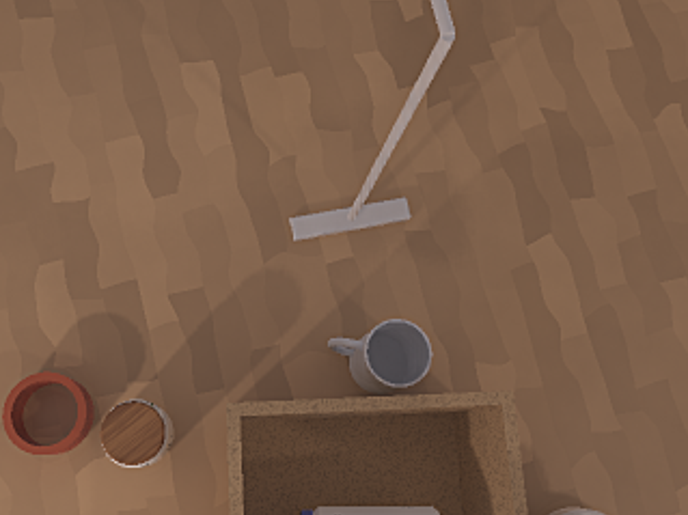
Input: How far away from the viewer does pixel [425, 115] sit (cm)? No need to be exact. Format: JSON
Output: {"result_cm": 102}
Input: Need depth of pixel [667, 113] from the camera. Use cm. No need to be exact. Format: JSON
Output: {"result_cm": 108}
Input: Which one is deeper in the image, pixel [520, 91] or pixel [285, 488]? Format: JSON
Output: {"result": "pixel [520, 91]"}
